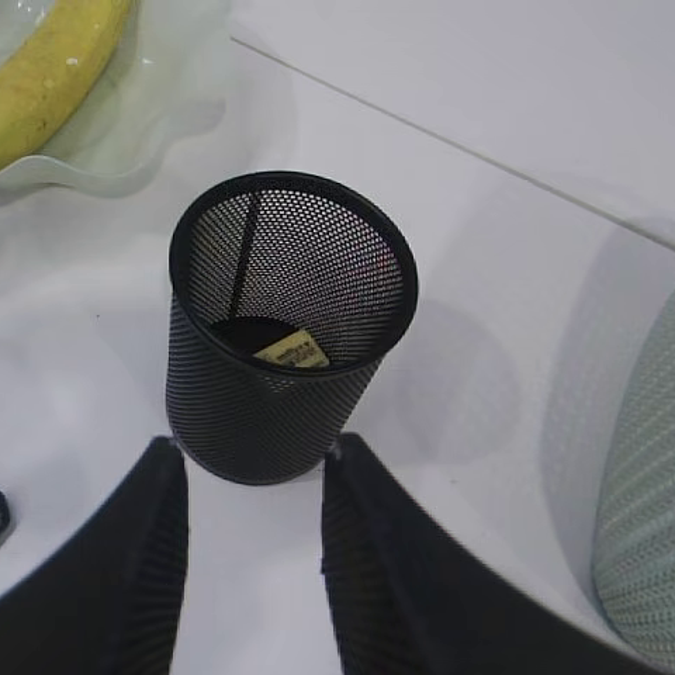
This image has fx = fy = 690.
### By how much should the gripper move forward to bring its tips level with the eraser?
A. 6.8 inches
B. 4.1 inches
A.

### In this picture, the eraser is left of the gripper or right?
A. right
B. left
A.

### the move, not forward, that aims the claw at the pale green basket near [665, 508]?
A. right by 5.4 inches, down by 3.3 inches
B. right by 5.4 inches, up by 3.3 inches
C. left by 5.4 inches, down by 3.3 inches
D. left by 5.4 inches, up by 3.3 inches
A.

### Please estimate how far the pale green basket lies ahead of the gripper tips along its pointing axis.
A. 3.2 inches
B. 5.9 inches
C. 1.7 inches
A.

